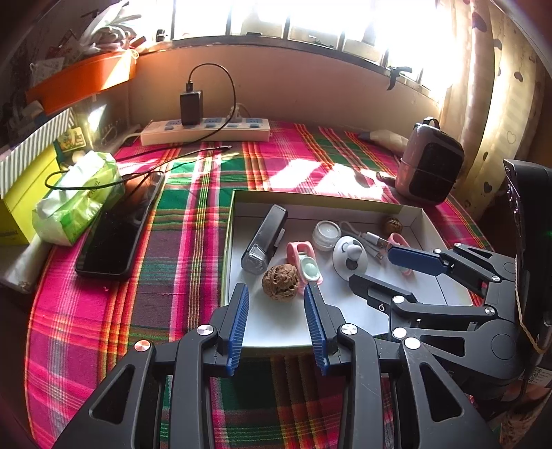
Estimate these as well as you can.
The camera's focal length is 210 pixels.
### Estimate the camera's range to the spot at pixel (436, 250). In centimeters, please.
14.3 cm.

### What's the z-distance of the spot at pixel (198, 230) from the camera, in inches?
8.2 in.

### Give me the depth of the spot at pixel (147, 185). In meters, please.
0.232 m.

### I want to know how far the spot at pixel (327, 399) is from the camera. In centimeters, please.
11.7 cm.

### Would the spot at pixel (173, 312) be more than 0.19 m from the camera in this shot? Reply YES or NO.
NO.

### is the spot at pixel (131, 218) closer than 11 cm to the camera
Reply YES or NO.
NO.

